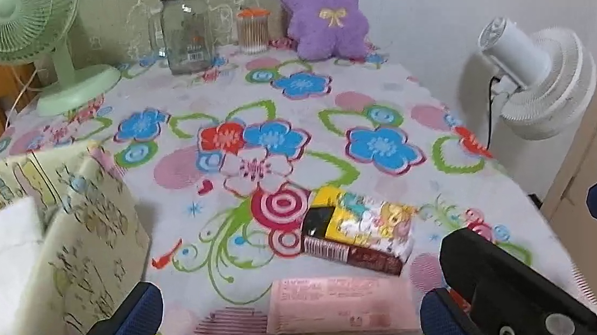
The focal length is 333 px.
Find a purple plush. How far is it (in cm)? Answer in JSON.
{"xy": [324, 6], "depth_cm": 46.9}
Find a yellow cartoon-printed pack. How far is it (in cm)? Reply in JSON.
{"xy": [362, 232], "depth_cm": 21.6}
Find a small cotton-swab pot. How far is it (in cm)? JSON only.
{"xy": [253, 33], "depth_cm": 52.5}
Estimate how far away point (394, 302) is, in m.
0.190
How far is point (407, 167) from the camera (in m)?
0.299
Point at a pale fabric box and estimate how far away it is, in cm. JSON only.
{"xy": [82, 227], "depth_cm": 14.3}
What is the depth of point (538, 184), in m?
1.093
